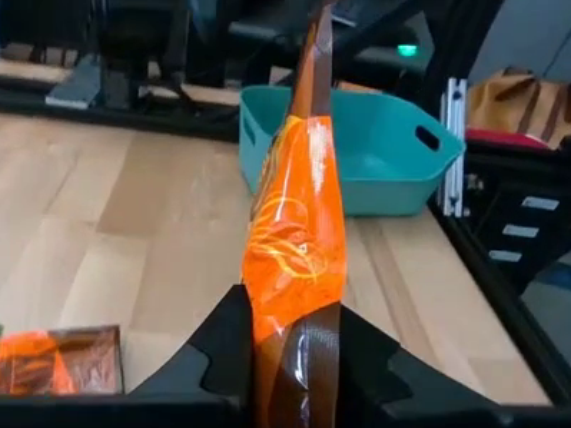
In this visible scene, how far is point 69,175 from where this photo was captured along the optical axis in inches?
16.70

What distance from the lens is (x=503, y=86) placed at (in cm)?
120.8

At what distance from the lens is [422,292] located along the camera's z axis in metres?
0.397

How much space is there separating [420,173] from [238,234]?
0.723 feet

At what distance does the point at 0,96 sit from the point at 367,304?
463mm

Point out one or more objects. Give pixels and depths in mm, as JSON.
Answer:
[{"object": "packet", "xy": [295, 251], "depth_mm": 81}]

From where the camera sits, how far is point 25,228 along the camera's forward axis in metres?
0.348

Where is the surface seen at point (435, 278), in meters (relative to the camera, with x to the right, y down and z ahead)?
(0.126, 0.056, 0.417)

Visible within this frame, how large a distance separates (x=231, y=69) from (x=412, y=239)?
515 millimetres

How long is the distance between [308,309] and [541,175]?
0.621 m

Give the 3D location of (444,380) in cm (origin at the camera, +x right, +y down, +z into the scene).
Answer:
(2.2, 2.3, 6.7)

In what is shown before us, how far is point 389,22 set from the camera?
51.5cm

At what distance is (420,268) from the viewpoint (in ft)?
1.390

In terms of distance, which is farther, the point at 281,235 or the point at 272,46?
the point at 272,46

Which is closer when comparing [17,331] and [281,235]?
[281,235]

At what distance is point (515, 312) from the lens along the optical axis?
397mm

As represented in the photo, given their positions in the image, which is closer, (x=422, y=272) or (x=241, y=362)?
(x=241, y=362)

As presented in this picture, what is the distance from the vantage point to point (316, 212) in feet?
0.271
